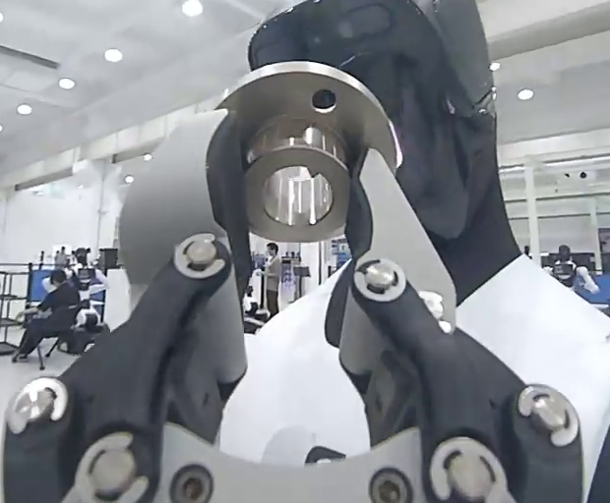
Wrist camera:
In the actual world, the round metal flange seen at column 309, row 91 is how far from the spot at pixel column 13, row 287 in metres? 6.74 m
Tell me if the round metal flange seen at column 309, row 91 is farther away than the spot at pixel column 170, row 46. Write 1 for yes and 0 for no. 0
Which sits in front relative to the camera, the spot at pixel column 205, row 59 or the spot at pixel column 431, row 332? the spot at pixel column 431, row 332
